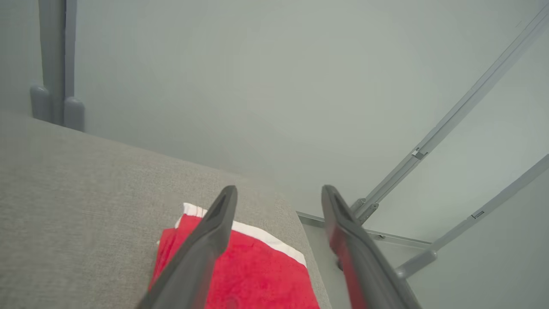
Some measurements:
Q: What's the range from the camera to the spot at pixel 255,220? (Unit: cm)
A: 29 cm
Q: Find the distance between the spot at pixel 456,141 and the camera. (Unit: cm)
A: 72 cm
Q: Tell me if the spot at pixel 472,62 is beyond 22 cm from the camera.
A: yes
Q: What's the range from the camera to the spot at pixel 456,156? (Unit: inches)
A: 30 in
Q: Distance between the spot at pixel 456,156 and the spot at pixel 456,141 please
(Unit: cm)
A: 8 cm
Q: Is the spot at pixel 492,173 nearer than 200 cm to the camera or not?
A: yes
